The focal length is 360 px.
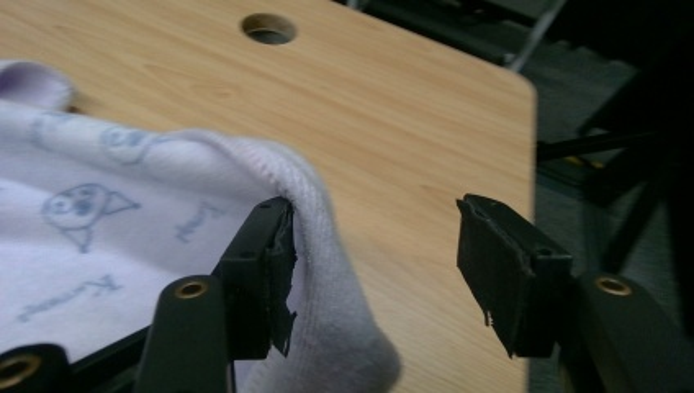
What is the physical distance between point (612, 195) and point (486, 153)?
1216 mm

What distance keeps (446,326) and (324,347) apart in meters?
0.118

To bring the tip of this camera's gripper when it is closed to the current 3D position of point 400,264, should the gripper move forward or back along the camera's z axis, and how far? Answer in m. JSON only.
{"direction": "forward", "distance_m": 0.097}

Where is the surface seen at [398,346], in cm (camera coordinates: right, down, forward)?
(2.7, 7.7, 18.3)

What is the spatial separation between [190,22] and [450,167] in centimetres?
24.8

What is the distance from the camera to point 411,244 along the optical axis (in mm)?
219

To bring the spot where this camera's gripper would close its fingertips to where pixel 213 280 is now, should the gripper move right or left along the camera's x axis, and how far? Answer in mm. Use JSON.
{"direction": "left", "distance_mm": 33}

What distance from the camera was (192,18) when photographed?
30.4 cm

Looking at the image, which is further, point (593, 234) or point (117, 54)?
point (593, 234)

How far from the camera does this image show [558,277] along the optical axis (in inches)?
2.62

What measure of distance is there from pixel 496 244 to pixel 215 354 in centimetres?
6.0

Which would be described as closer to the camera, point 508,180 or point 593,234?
point 508,180

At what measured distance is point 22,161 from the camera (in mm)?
170

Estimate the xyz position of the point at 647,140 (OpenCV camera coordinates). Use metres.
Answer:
(0.876, -0.164, 1.027)

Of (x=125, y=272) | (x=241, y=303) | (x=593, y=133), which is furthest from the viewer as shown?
(x=593, y=133)

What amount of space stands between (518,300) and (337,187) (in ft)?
0.553

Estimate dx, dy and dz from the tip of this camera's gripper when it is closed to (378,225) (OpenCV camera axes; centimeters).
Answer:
(1.1, 1.1, 10.9)

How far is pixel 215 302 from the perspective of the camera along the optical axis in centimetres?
6.0

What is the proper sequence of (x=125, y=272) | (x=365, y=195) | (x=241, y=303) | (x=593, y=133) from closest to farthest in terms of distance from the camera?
1. (x=241, y=303)
2. (x=125, y=272)
3. (x=365, y=195)
4. (x=593, y=133)

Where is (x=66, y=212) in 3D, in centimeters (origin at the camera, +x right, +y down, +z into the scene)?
(-13.4, 0.8, 16.9)

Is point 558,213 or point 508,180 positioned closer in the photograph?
point 508,180

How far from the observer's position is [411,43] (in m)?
0.351

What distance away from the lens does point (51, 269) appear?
0.163 meters

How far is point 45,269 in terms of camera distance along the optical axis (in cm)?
16.3

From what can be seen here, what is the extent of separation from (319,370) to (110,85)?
246 mm

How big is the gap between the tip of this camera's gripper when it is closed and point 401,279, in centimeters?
10.3

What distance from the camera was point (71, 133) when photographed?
0.531 ft
